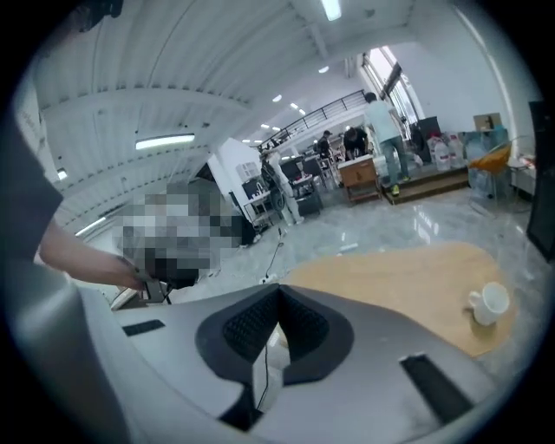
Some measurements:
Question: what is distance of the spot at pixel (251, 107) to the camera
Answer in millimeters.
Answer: Maybe 2579 mm.

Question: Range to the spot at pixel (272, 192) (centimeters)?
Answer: That's 264.8 cm.

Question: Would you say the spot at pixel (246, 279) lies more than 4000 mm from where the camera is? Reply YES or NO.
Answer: NO.

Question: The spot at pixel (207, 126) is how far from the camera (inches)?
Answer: Looks like 87.4 in.

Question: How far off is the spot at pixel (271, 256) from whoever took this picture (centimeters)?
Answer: Depth: 202.3 cm.

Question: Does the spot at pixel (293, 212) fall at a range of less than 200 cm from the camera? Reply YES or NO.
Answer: NO.

